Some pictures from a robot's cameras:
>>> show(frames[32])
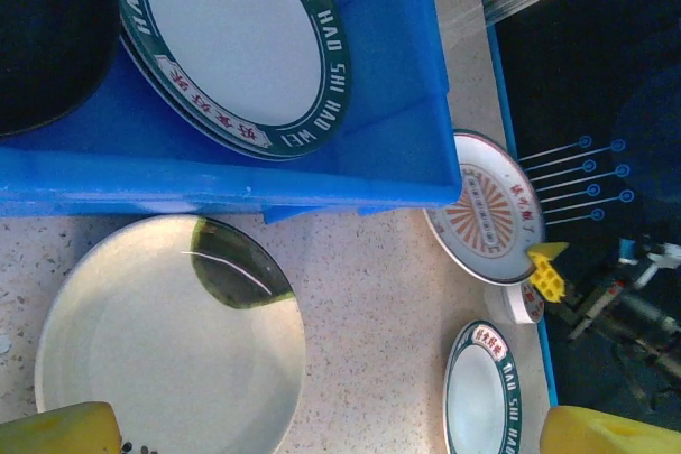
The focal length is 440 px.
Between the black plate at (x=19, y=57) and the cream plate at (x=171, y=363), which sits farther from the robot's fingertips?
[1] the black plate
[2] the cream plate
[1] the black plate
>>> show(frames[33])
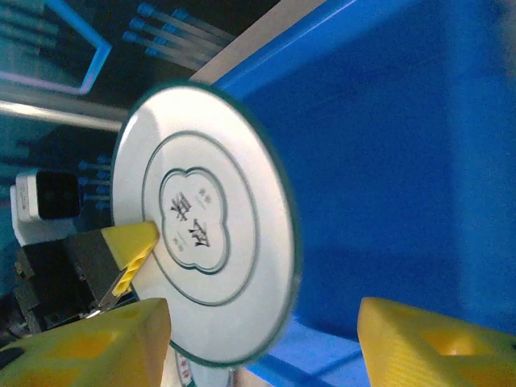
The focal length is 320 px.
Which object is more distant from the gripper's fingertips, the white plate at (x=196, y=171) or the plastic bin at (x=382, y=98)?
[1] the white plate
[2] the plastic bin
[2] the plastic bin
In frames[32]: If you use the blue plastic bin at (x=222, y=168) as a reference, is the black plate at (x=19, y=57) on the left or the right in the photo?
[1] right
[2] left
[2] left
